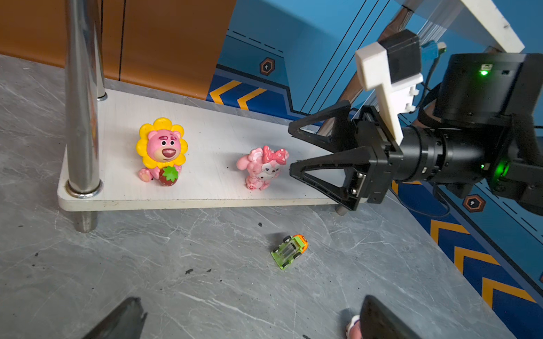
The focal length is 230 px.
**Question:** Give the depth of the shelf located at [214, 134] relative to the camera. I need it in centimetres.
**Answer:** It's roughly 38.5 centimetres from the lens.

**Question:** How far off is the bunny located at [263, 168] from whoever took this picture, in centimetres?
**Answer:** Maybe 30.7 centimetres.

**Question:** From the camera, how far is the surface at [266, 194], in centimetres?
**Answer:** About 34.6 centimetres.

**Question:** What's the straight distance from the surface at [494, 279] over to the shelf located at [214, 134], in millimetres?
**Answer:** Straight line: 752 millimetres.

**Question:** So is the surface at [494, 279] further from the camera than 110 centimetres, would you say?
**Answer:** no

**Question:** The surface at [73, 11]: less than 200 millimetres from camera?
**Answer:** yes

